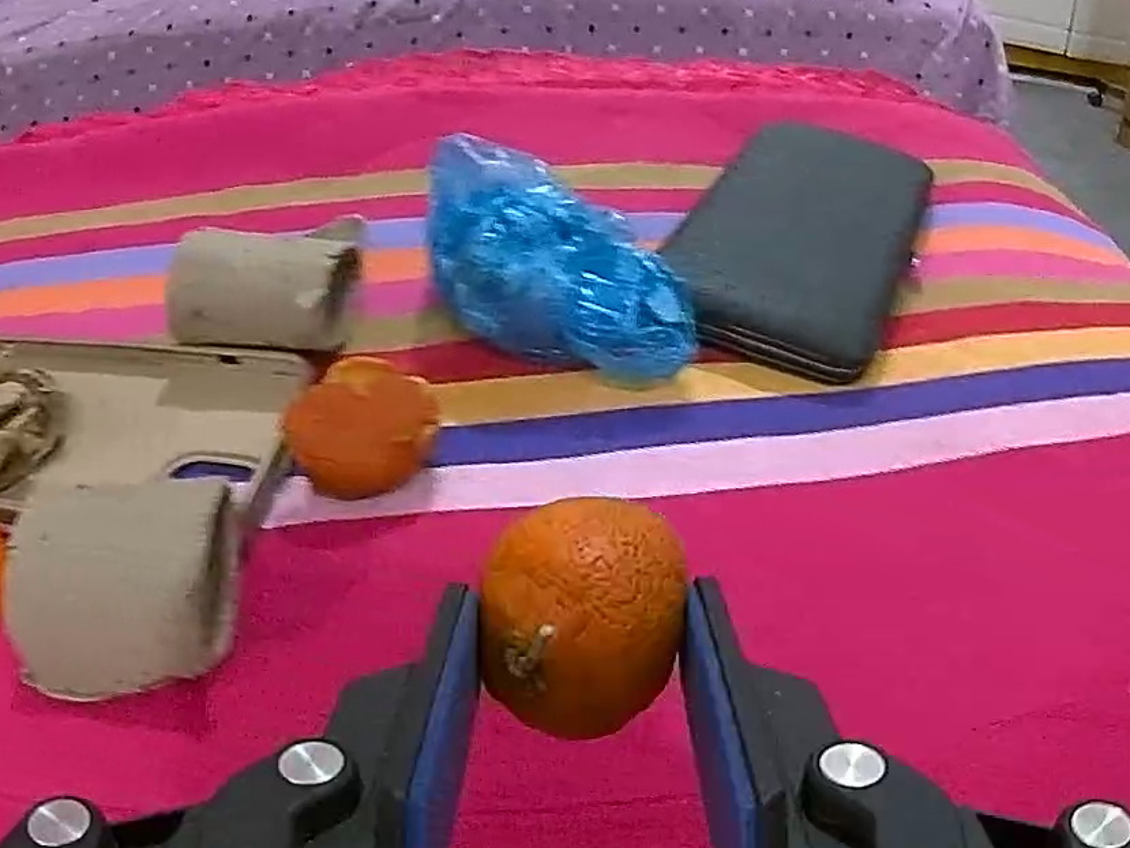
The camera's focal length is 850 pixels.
With the camera at the origin and axes x right, y down, z forward, what are the coordinates of the orange peel ball in m? -> [0.001, 0.030, 0.107]
